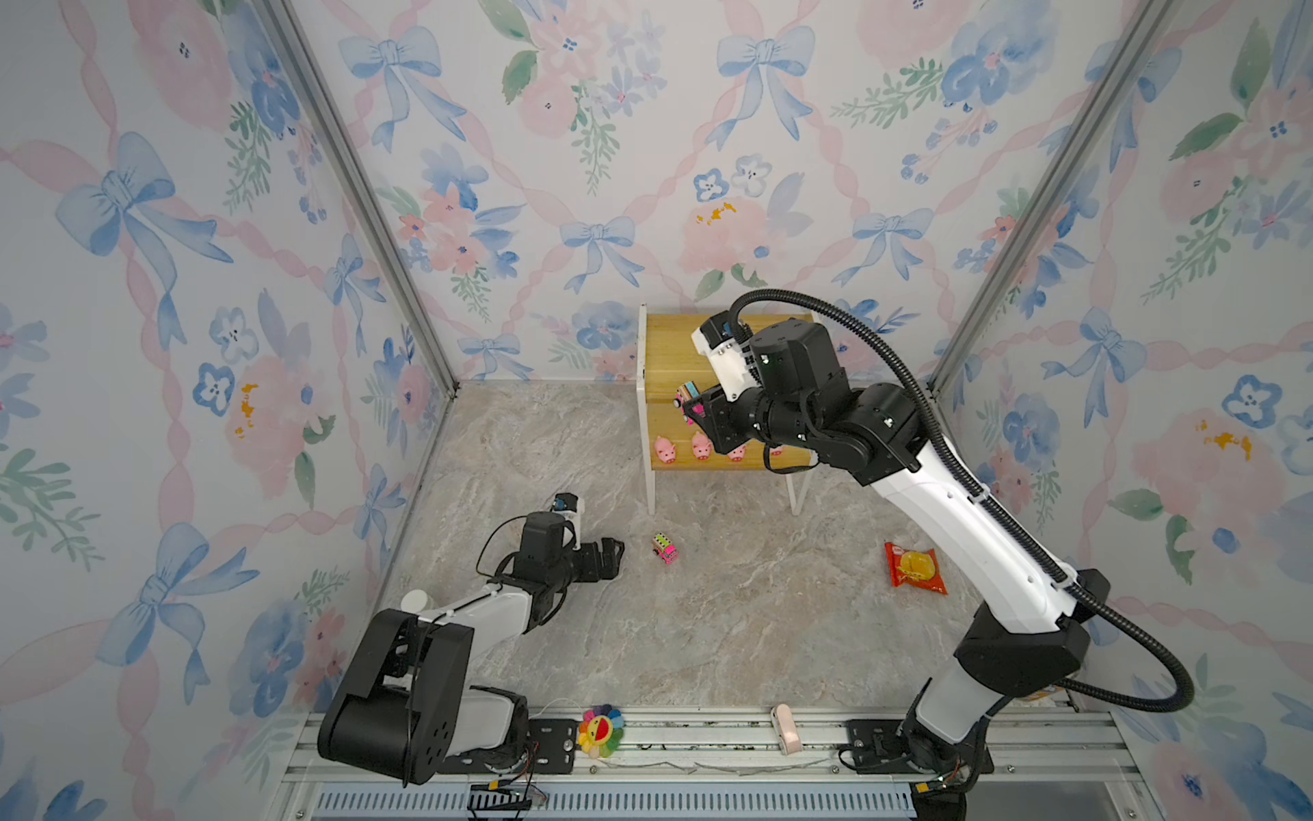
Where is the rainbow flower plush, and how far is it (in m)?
(602, 728), 0.766 m
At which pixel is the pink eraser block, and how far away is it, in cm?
(792, 740), 74.4 cm
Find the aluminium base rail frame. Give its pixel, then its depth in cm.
(583, 765), 74.3 cm
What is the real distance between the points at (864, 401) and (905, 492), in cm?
8.6
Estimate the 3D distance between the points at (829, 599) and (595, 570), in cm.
41.5
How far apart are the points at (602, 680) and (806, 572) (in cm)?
40.3
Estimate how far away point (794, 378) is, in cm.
46.8
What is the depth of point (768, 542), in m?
0.971
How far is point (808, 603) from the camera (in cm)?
89.8
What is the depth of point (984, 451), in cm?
108.7
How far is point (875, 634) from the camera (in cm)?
86.3
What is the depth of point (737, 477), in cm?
106.3
